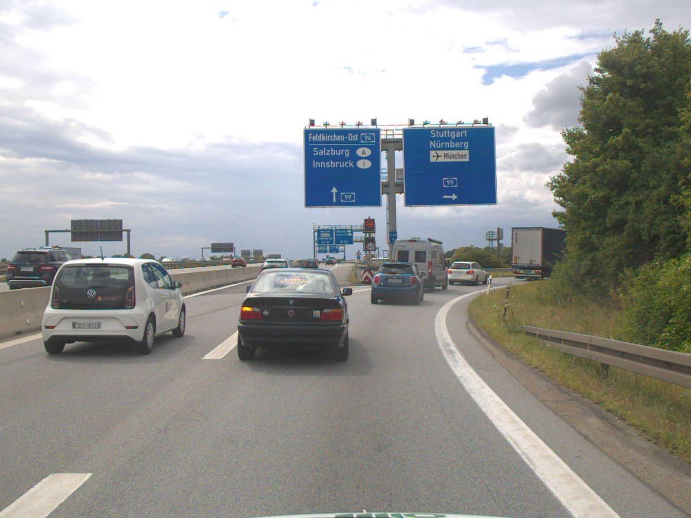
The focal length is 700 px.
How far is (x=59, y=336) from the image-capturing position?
31.5ft

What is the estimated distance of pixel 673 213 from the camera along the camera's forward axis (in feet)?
65.2

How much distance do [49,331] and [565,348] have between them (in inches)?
292

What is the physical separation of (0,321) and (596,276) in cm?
1825

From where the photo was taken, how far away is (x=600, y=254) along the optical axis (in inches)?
830

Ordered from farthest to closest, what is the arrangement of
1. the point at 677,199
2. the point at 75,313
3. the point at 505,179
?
the point at 505,179 > the point at 677,199 > the point at 75,313

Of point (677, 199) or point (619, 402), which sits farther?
point (677, 199)

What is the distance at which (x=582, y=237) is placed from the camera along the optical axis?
23.3 meters

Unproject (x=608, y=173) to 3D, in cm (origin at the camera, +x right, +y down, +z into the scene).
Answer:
(834, -259, 2200)

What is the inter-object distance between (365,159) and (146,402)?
1794 inches

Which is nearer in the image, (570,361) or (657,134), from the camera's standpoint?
(570,361)

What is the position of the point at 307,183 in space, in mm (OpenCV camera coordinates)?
(-2817, -5383, 51860)

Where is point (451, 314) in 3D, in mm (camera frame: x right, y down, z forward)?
(3027, 1507, 19970)

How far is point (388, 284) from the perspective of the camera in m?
24.2

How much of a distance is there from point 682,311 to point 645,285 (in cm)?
146

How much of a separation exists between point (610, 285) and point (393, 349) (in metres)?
11.5

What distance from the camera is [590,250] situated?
82.7 feet

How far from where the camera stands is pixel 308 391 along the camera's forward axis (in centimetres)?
823

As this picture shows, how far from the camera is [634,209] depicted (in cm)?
2183

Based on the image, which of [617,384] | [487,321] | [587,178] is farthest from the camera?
[587,178]

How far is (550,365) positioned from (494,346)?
2556 mm

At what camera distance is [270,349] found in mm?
10409

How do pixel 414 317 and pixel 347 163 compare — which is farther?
pixel 347 163
